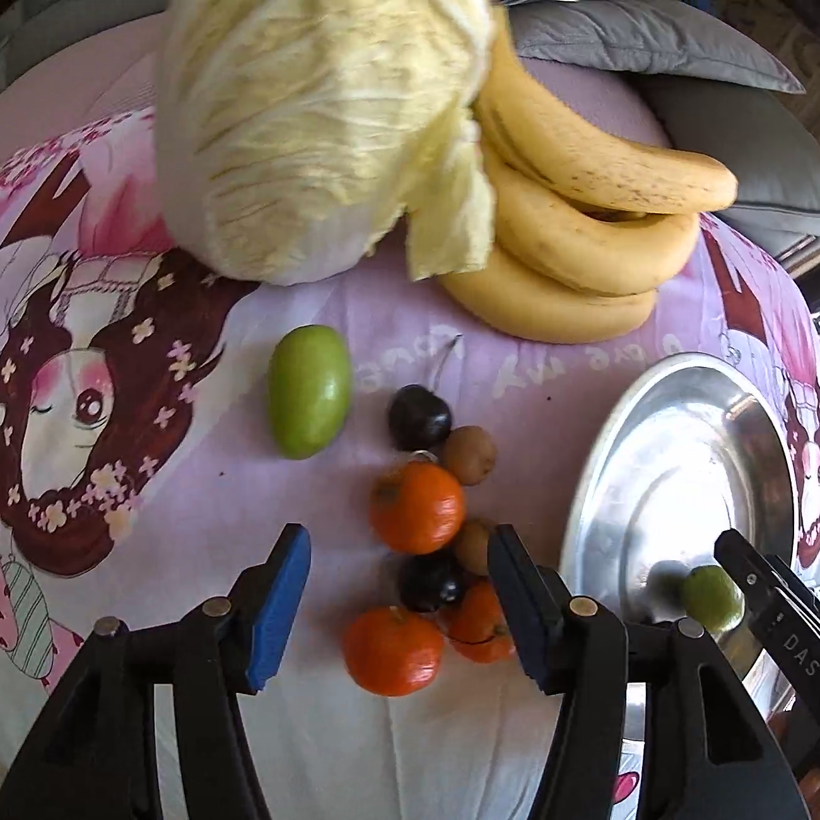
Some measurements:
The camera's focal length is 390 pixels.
<question>what length is the green fruit at (308, 368)</question>
<answer>About 2.1 inches.</answer>
<question>The tangerine at (392, 650) and the cabbage: which is further from the camera?</question>
<answer>The tangerine.</answer>
<question>narrower than 1.7 inches, the green fruit at (308, 368)?</question>
<answer>Yes.</answer>
